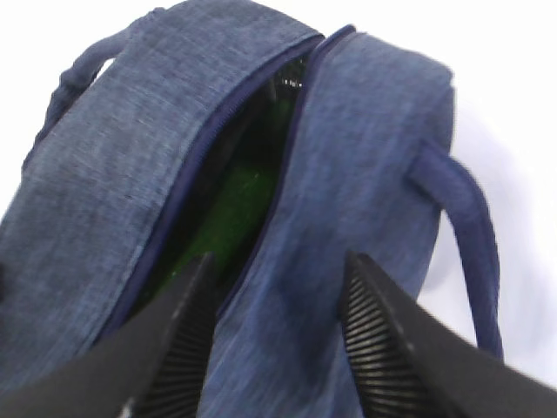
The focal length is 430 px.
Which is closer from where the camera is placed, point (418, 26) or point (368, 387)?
point (368, 387)

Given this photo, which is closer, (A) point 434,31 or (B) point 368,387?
(B) point 368,387

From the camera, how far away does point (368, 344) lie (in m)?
0.095

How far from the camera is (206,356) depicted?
0.364 feet

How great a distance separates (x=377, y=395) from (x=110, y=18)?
45.4cm

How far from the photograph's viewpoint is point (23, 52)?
1.438 ft

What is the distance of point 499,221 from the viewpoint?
31.7cm

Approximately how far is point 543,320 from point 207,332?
0.274 meters

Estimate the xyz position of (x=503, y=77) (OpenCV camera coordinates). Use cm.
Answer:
(18.3, -9.5, 35.3)

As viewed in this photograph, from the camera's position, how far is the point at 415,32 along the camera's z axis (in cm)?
37.8

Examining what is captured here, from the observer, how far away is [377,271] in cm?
10.4

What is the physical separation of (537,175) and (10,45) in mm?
506

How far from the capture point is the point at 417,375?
66 millimetres

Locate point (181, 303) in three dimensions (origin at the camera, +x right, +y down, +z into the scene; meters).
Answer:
(-0.021, 0.023, 0.090)

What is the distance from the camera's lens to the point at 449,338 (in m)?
0.077

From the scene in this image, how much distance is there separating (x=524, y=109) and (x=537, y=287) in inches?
5.51

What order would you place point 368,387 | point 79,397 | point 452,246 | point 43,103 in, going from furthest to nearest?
point 43,103 > point 452,246 > point 368,387 > point 79,397
